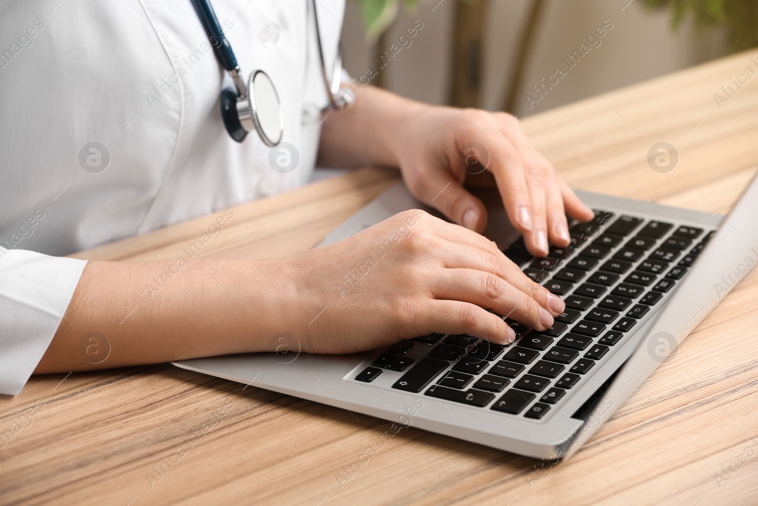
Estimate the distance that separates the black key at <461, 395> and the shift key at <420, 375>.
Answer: 3 cm
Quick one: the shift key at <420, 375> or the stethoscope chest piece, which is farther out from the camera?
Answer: The stethoscope chest piece
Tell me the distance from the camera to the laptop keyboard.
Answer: 55 cm
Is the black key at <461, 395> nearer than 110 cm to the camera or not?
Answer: Yep
